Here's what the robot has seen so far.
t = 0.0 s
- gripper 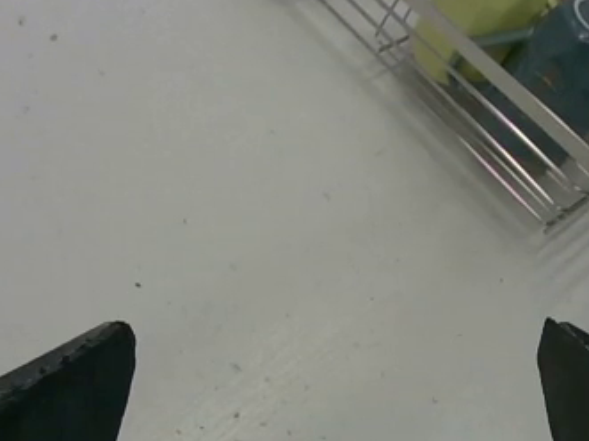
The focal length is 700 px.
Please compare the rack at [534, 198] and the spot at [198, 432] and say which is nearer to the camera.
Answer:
the spot at [198, 432]
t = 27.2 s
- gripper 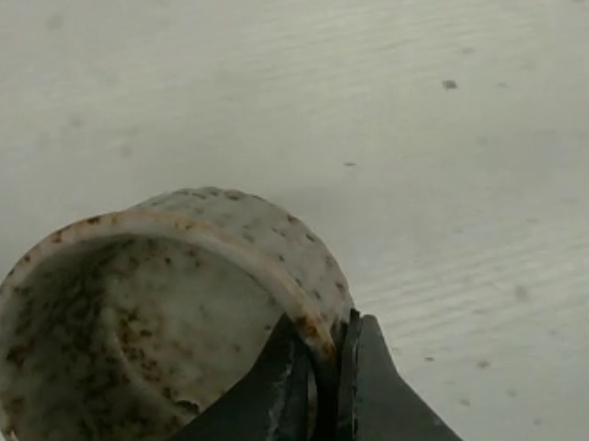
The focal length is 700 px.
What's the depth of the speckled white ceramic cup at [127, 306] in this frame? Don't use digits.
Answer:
seventeen centimetres
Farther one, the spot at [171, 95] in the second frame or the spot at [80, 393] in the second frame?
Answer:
the spot at [171, 95] in the second frame
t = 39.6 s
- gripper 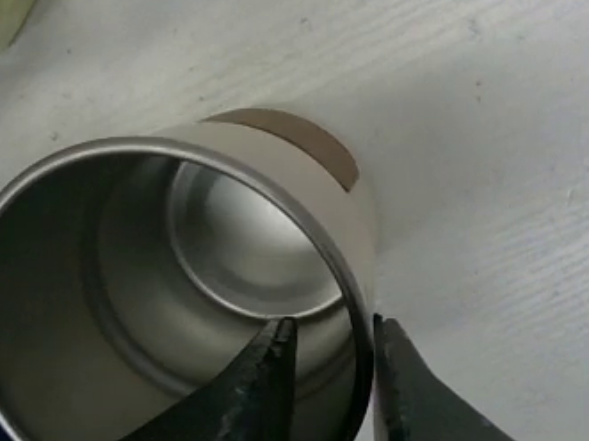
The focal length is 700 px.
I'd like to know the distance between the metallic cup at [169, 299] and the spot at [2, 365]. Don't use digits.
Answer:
five centimetres
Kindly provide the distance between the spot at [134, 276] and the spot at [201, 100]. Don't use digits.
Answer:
six centimetres
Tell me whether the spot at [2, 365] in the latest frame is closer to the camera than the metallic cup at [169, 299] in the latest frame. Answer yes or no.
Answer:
yes
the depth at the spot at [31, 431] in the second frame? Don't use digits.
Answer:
fourteen centimetres
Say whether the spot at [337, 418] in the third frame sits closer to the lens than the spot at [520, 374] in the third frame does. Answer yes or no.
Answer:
yes
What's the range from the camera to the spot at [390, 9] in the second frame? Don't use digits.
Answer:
twenty-three centimetres
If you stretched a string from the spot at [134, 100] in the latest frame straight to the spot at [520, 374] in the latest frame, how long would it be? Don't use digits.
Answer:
fourteen centimetres
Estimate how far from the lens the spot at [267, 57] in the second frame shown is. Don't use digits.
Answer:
twenty-three centimetres
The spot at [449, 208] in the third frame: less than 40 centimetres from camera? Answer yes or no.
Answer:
yes
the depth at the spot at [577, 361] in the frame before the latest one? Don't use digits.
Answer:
twenty-five centimetres
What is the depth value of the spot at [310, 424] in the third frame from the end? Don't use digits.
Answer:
forty centimetres
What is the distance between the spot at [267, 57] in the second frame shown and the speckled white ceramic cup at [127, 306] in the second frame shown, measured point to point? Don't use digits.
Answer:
ten centimetres
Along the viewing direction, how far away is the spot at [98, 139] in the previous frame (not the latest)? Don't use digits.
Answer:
twenty-four centimetres
